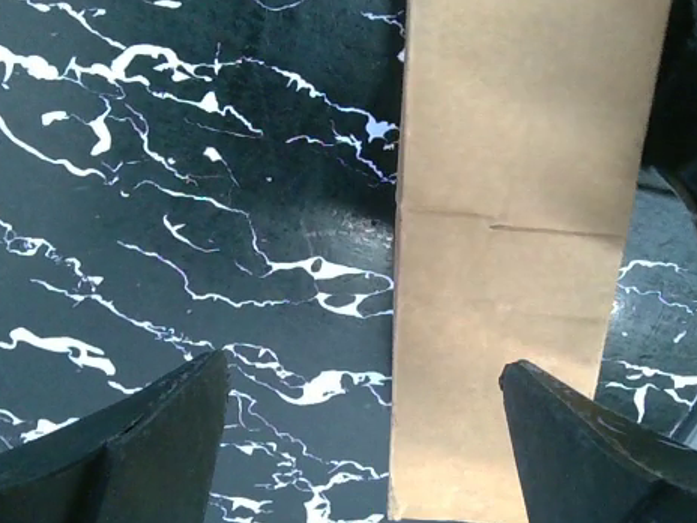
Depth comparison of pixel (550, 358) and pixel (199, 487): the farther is pixel (550, 358).
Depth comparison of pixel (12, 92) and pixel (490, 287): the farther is pixel (12, 92).
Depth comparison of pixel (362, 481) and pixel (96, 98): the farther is pixel (362, 481).
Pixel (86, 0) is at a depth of 24.1 cm.
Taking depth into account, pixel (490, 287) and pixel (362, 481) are 16.5 cm apart.
